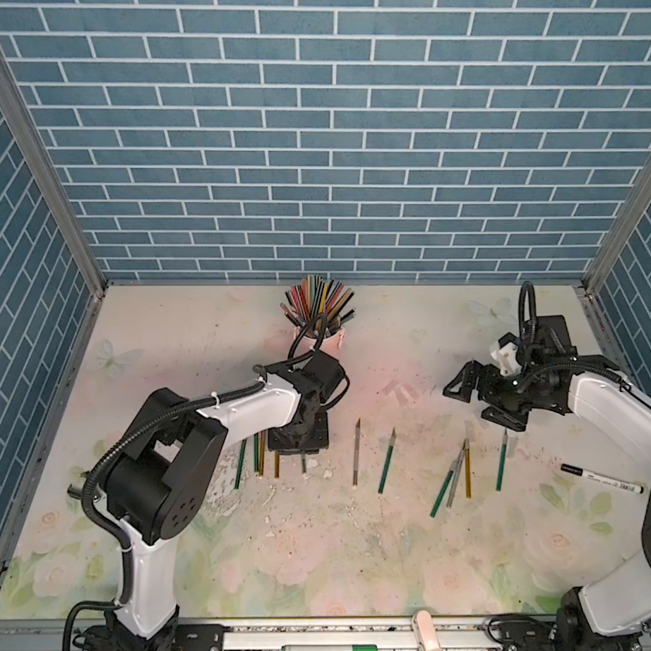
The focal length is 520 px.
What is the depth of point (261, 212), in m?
1.116
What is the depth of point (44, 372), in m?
1.058
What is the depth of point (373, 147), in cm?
100.1
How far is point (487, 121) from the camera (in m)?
0.962
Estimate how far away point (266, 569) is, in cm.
82.9
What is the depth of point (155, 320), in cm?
117.5
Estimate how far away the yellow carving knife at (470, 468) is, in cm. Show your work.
Opposite edges: (467, 439), (473, 496)
Actual size ≈ 10.4 cm
Size in pixels = √((473 - 467)² + (496 - 439)²) = 57 px
Distance = focal length · actual size / size in pixels = 520 · 10.4 / 57 = 94.9 cm
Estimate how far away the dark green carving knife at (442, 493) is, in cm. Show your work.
Opposite edges: (432, 517), (451, 469)
Actual size ≈ 9.1 cm
Size in pixels = √((451 - 432)² + (517 - 469)²) = 52 px
Distance = focal length · actual size / size in pixels = 520 · 9.1 / 52 = 91.0 cm
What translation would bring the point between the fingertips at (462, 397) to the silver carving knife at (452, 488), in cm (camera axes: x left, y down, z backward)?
1.9, 15.9, 0.5
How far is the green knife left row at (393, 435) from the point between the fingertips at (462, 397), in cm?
15.2
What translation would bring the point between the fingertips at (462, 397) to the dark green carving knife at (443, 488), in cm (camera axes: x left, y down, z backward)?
3.5, 15.8, 0.6
